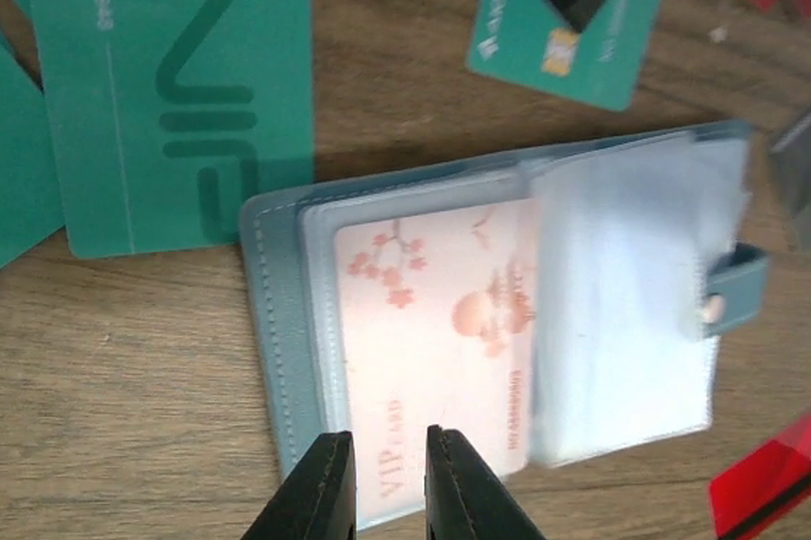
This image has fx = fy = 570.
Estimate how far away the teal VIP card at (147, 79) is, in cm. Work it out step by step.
Physical span ≈ 5.4 cm
Opposite edges: (43, 81), (310, 76)
Apparent span = √((310 − 43)² + (81 − 76)²) = 267 px
Depth = focal length × physical span ÷ apparent span = 570 × 5.4 ÷ 267 = 11.5 cm
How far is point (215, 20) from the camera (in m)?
0.118
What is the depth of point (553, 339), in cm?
16.1
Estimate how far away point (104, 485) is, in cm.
14.2
